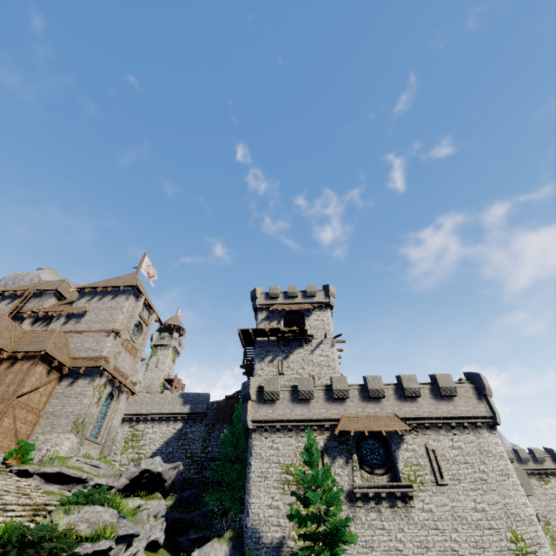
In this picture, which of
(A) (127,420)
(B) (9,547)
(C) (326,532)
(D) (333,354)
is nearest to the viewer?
(B) (9,547)

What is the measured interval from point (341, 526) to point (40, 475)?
18736 mm

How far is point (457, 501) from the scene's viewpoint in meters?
19.3

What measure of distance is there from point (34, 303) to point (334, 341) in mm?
33595

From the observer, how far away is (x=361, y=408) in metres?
23.3

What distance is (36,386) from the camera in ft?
69.9

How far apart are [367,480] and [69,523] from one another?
61.7ft

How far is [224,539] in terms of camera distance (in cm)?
1925

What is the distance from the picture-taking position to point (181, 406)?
37094 millimetres

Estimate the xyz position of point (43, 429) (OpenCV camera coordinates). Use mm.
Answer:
(-17765, 11460, 21016)

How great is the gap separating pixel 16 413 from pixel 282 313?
2639cm

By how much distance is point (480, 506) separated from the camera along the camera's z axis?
62.6 feet

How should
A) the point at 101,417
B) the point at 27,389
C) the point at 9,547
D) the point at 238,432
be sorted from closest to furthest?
1. the point at 9,547
2. the point at 27,389
3. the point at 101,417
4. the point at 238,432

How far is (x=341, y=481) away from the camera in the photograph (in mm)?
20453

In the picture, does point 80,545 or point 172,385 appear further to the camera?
point 172,385

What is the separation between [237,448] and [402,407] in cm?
1689

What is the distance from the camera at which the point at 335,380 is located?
966 inches

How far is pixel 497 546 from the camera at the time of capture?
17766 mm

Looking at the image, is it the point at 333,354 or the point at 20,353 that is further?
the point at 333,354

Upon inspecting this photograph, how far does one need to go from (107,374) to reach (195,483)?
1742 cm

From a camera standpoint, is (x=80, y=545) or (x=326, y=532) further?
(x=326, y=532)

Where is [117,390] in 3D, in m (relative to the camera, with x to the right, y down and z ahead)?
(-15.21, 10.67, 26.38)

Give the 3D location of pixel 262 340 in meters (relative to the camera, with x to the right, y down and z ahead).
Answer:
(-1.90, 7.76, 34.75)
